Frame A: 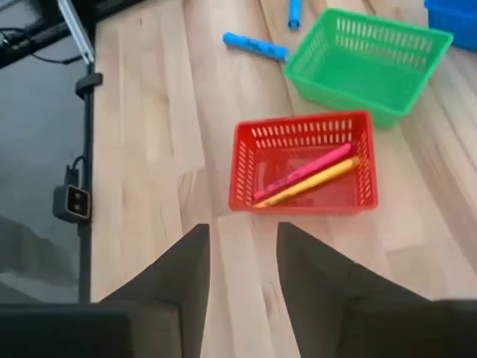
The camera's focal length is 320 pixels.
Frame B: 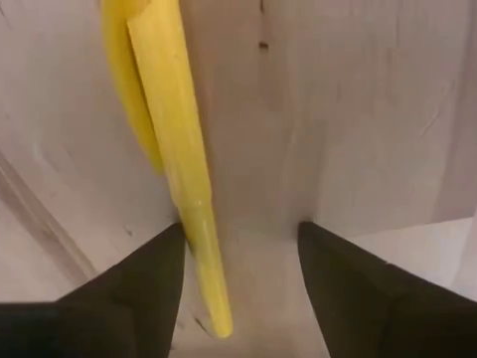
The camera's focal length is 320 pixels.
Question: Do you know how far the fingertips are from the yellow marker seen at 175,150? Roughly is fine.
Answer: The yellow marker seen at 175,150 is 4 cm away.

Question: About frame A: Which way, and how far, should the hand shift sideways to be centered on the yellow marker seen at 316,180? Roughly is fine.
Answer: Just about 11 cm right.

